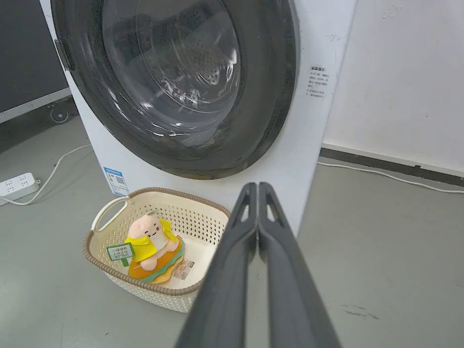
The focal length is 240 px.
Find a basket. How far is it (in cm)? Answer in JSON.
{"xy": [196, 216], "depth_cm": 65.4}
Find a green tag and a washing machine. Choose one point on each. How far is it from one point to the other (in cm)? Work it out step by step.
Green tag: pixel (120, 251), depth ≈ 51.8 cm
Washing machine: pixel (203, 75), depth ≈ 49.2 cm
Offset in the image plane ≈ 40.9 cm
Depth offset = 51.8 − 49.2 = 2.6 cm
Distance = √(offset in the image plane² + depth offset²) = √(40.9² + 2.6²) = 41.0 cm
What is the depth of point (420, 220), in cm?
80.1
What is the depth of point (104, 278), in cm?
60.5
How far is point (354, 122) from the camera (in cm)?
94.4
